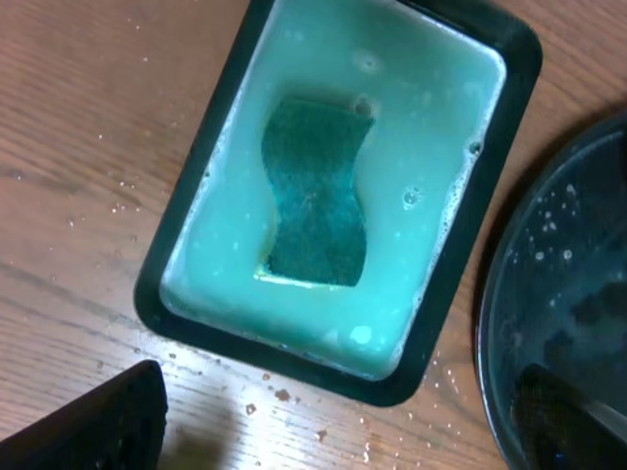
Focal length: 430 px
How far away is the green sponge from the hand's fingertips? around 21.9 centimeters
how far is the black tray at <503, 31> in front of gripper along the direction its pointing around 25.7 centimeters
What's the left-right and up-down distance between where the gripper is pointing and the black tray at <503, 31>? right 11.4 centimeters, up 7.0 centimeters
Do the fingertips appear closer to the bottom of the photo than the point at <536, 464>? no
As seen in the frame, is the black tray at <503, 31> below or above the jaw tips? above
